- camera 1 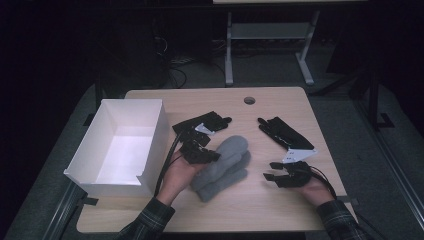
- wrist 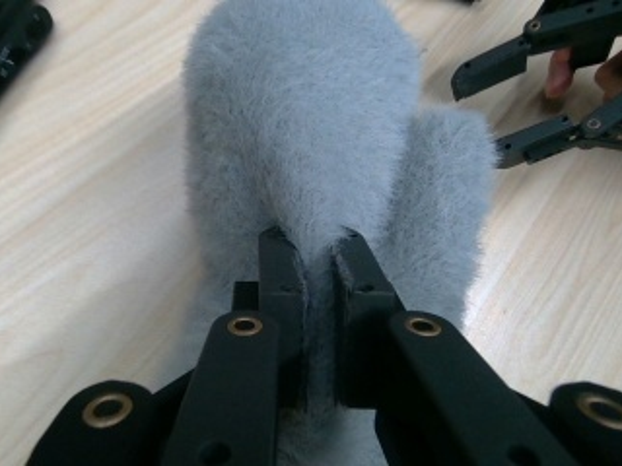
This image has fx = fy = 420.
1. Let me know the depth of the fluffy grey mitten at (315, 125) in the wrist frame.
11.5cm
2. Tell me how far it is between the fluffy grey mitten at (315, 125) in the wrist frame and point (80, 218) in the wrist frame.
12.9cm
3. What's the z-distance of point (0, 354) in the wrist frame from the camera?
15.6cm
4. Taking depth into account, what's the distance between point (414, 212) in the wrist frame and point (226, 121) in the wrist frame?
6.3cm
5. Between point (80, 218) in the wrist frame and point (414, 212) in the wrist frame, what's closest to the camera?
Point (414, 212) in the wrist frame
